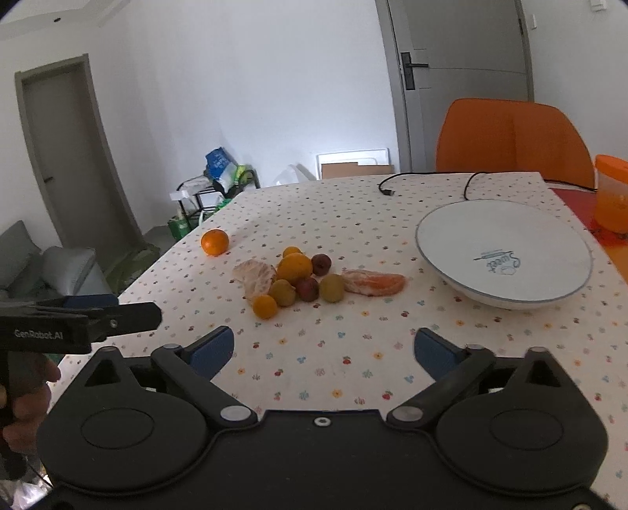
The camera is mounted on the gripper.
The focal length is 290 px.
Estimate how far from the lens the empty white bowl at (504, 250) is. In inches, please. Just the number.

11.9

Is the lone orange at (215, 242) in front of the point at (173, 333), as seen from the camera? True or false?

false

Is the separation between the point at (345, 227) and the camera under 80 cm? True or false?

true

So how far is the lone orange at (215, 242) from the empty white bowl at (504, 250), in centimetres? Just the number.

39.3

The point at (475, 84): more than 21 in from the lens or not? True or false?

true

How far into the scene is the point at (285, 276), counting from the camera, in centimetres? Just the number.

31.7

